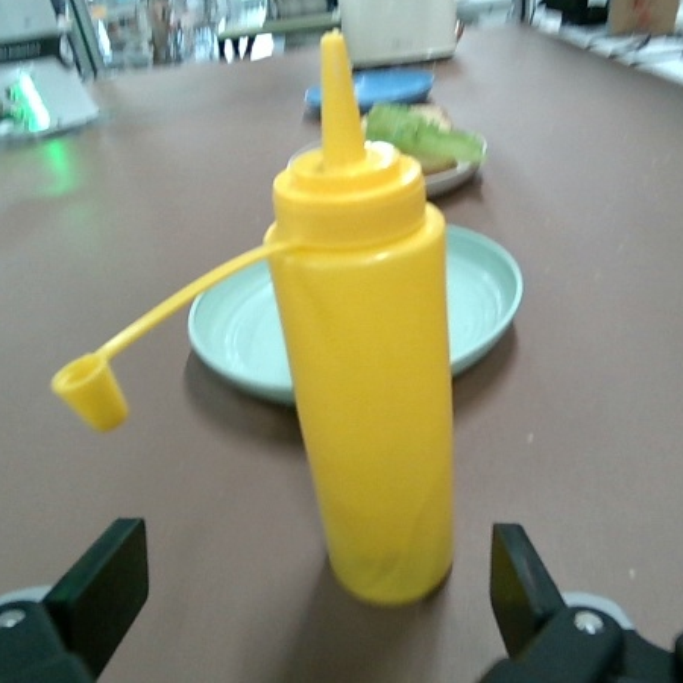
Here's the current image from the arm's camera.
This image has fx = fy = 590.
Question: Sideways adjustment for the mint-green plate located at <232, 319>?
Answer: Left by 6.8 centimeters

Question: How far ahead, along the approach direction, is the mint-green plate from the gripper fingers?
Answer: About 20.6 centimeters

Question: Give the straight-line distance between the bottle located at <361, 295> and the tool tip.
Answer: About 7.2 centimeters

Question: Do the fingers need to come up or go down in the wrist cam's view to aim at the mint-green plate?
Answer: Up

